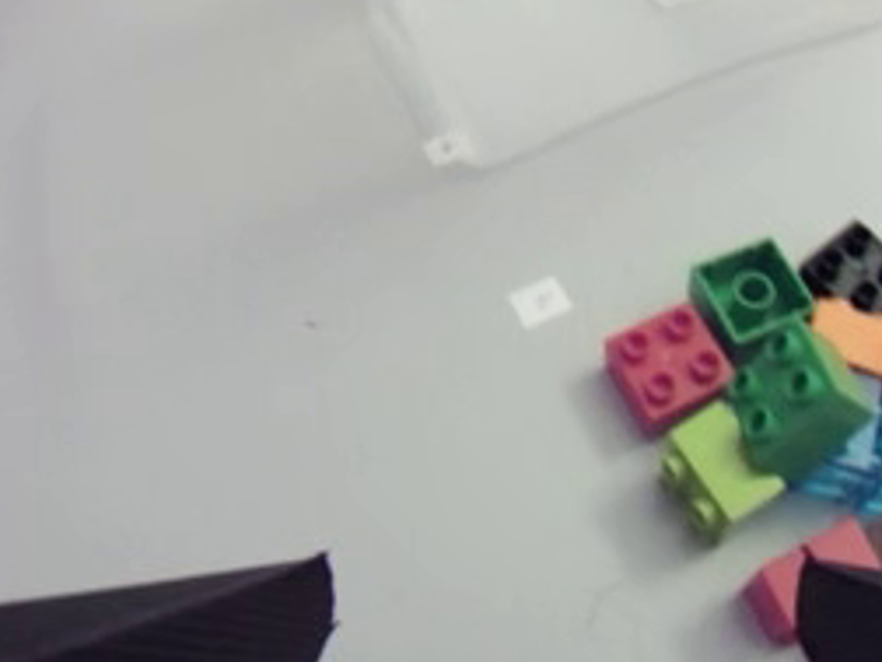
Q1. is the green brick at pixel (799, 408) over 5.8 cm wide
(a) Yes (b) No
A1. b

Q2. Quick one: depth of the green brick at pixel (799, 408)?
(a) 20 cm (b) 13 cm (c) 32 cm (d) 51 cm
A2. a

